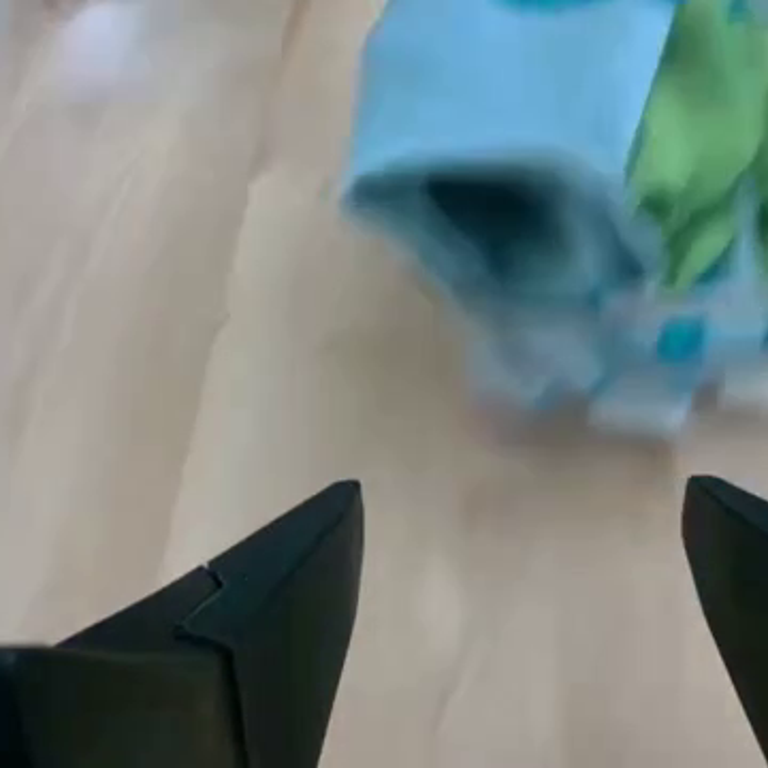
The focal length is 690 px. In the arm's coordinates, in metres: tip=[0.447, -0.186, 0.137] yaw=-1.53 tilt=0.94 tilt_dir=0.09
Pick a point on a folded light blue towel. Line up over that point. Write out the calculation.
Folded light blue towel: at (506, 150)
Where the gripper would land: (513, 676)
Error right in the picture ≈ 0.002 m
Error up in the picture ≈ 0.117 m
Picture right, in the arm's axes = (cos(yaw), sin(yaw)) = (cos(-1.53), sin(-1.53)) = (0.041, -0.999)
Picture up, in the arm's axes = (-sin(yaw), cos(yaw)) = (0.999, 0.041)
Move = error right * picture right + error up * picture up = 0.002 * (0.041, -0.999) + 0.117 * (0.999, 0.041) = (0.117, 0.003) m
New position = tip + move = (0.447, -0.186) + (0.117, 0.003) = (0.564, -0.183) m
Distance to move = sqrt(0.117^2 + 0.003^2) = 0.117 m
Lined up to begin with (within 0.02 m)? 0.117 >= 0.02, so no
